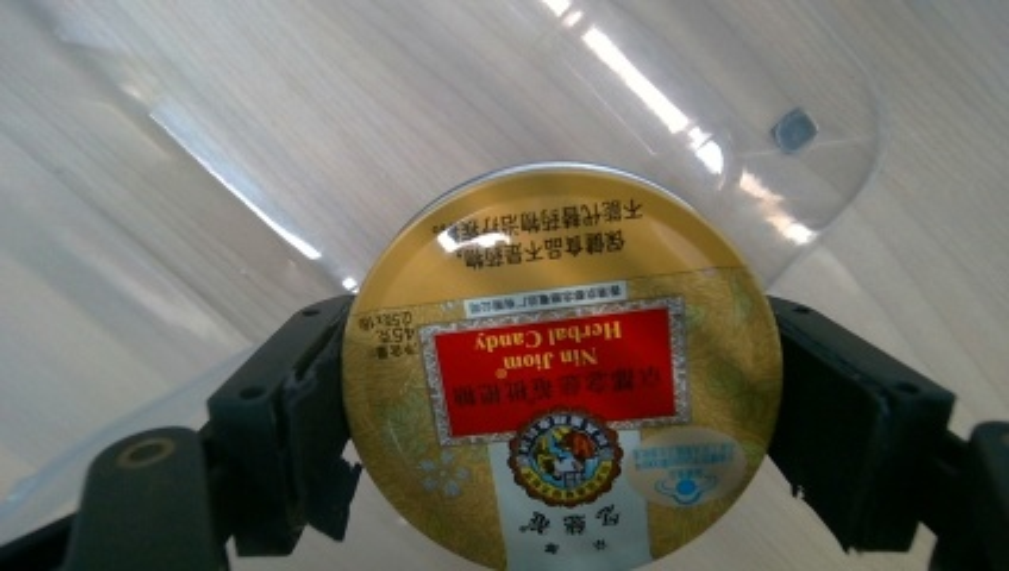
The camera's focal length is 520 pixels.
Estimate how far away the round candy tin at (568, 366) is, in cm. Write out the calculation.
Actual size ≈ 5.9 cm
Endpoints: (346, 366), (779, 366)
Size in pixels = 779 - 346 = 433 px
Distance from the camera = focal length × actual size / size in pixels = 520 × 5.9 / 433 = 7.1 cm
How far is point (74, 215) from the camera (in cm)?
13.9
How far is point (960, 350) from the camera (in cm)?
15.8
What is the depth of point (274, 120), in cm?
13.9
